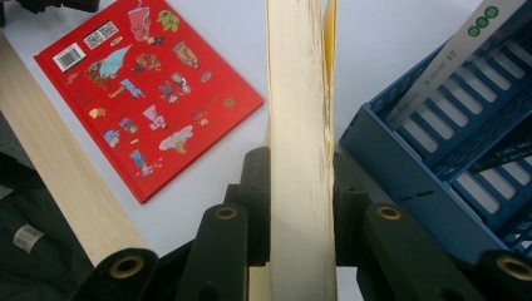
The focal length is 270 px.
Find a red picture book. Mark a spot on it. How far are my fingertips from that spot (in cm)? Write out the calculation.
Where the fingertips would meet: at (287, 166), depth ~ 11.2 cm
Red picture book: at (156, 94), depth ~ 31.7 cm
Forward = object depth - fingertip depth = 31.7 - 11.2 = 20.5 cm
Right of the fingertips ~ -13.6 cm
Down from the fingertips ~ -7.2 cm
Straight-line distance = sqrt(forward**2 + right**2 + down**2) = sqrt(20.5**2 + (-13.6)**2 + (-7.2)**2) = 25.6 cm
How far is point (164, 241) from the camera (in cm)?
28.1
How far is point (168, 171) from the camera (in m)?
0.29
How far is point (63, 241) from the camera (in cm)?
38.6
